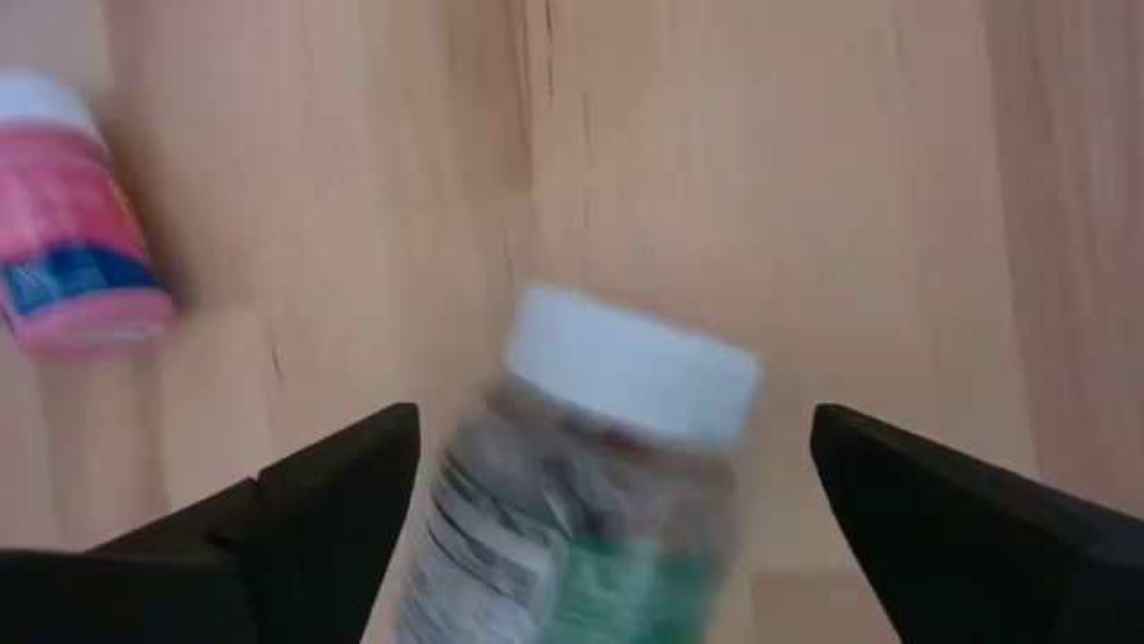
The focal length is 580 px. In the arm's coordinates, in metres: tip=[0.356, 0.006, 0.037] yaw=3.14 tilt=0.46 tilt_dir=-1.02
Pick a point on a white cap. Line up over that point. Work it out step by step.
White cap: pixel (38, 99)
Spot straight below the gripper: (648, 402)
Error right in the picture: about -0.172 m
Error up in the picture: about 0.084 m
Picture right, in the arm's axes = (cos(yaw), sin(yaw)) = (cos(3.14), sin(3.14)) = (-1.000, 0.002)
Picture up, in the arm's axes = (-sin(yaw), cos(yaw)) = (-0.002, -1.000)
Move = error right * picture right + error up * picture up = -0.172 * (-1.000, 0.002) + 0.084 * (-0.002, -1.000) = (0.172, -0.084) m
New position = tip + move = (0.356, 0.006) + (0.172, -0.084) = (0.528, -0.078) m
Length of the move = sqrt(0.172^2 + (-0.084)^2) = 0.191 m
Lined up before moving (within 0.02 m)? 0.191 >= 0.02, so no
